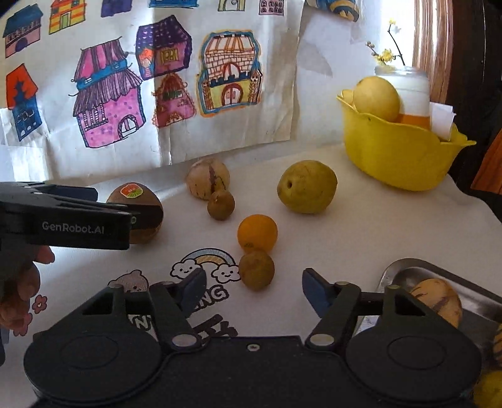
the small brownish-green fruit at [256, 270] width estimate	25 millimeters
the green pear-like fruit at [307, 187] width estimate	54 millimeters
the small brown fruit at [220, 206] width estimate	26 millimeters
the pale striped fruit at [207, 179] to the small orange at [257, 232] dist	90 millimeters
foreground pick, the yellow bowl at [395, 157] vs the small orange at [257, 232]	the small orange
